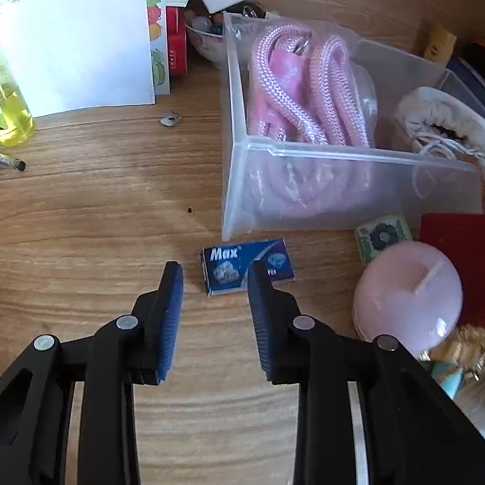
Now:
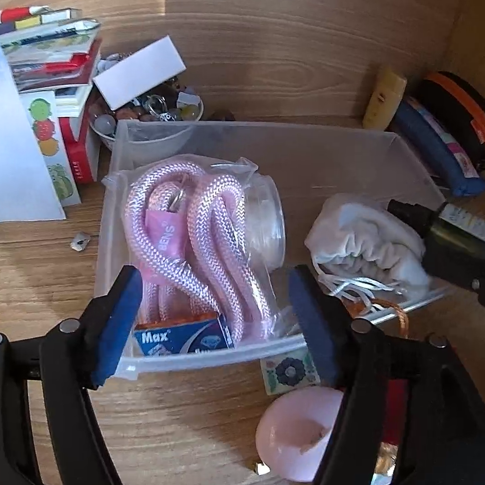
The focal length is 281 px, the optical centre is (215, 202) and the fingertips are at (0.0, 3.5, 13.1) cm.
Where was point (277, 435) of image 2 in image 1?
[383, 283]
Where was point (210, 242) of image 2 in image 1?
[326, 85]
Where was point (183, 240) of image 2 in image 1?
[303, 82]
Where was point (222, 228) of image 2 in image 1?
[336, 77]
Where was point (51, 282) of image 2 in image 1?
[138, 151]
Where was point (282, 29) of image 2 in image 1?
out of view
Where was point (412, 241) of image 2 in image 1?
[481, 122]
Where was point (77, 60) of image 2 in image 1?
out of view
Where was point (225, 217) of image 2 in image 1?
[338, 70]
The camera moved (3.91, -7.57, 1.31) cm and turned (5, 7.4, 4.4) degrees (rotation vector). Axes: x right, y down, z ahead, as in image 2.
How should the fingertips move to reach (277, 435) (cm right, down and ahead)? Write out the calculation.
Match in image 1: (383, 283)
Lens distortion: too large to triangulate
Estimated depth ≈ 10.3 cm
Right of the camera ≈ 3.1 cm
Down from the camera ≈ 11.8 cm
From the fingertips = (right, down, depth) - fingertips = (3.1, 11.8, 10.3) - (0.0, 3.5, 13.1) = (3.1, 8.3, -2.8) cm
Between the fingers? no
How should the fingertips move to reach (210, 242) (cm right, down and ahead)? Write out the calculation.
Match in image 1: (326, 85)
Lens distortion: too large to triangulate
Estimated depth ≈ 13.6 cm
Right of the camera = (x - centre x) · depth / focal length = (210 - 215) · 13.6 / 281 = -0.2 cm
Down from the camera = (y - centre y) · depth / focal length = (242 - 202) · 13.6 / 281 = 1.9 cm
From the fingertips = (right, down, depth) - fingertips = (-0.2, 1.9, 13.6) - (0.0, 3.5, 13.1) = (-0.2, -1.6, 0.5) cm
Between the fingers? maybe
